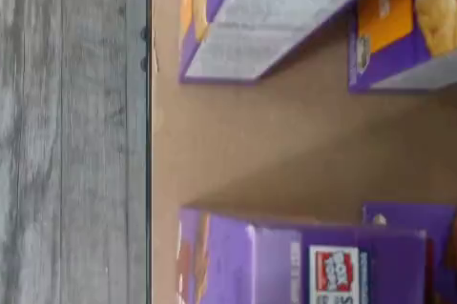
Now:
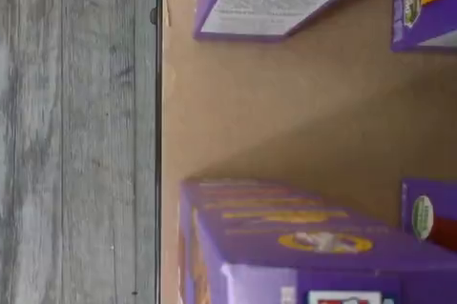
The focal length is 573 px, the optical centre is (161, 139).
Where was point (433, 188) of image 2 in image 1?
[383, 207]
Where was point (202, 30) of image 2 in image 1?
[186, 74]
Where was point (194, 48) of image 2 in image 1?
[179, 90]
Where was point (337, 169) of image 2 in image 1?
[303, 194]
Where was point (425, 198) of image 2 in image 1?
[380, 216]
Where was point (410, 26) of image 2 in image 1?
[361, 71]
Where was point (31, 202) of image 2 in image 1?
[32, 229]
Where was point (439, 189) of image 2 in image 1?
[388, 208]
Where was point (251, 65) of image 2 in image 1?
[228, 105]
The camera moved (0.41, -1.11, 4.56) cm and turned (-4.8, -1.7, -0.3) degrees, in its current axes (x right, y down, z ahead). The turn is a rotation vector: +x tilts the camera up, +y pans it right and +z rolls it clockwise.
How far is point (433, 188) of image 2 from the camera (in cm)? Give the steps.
Same point in image 1: (383, 207)
Lens distortion: small
With the camera's turn undone = (383, 207) rotated by (4.8, 1.7, 0.3) degrees = (401, 160)
Parallax in x = 401 - 433 = -32 px
Pixels from centre = 401 - 161 = 240 px
Depth = (focal length * move right - pixels from centre * move ahead) / parallax = (573 * 0.41 - 240 * 4.56) / (-32) = (234.93 - 1094.4) / (-32) = -859.47 / (-32) = 26.9 cm
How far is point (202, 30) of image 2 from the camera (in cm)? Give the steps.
Same point in image 1: (186, 74)
Lens distortion: small
With the camera's turn undone = (186, 74) rotated by (4.8, 1.7, 0.3) degrees = (204, 25)
Parallax in y = 25 - 30 = -5 px, too small to triangulate
Depth by eye ~ 28.1 cm
